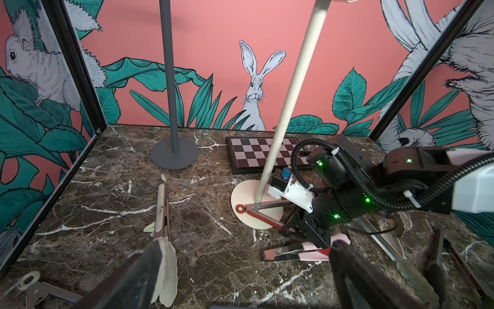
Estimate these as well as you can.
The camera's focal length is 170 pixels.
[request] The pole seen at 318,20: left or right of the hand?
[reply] Easy: right.
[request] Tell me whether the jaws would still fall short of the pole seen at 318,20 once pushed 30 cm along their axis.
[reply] no
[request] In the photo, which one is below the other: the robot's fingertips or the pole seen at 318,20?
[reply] The robot's fingertips appear below the pole seen at 318,20 in the photo.
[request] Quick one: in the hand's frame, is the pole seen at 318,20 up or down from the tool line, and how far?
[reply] Shift 12.7 cm up.
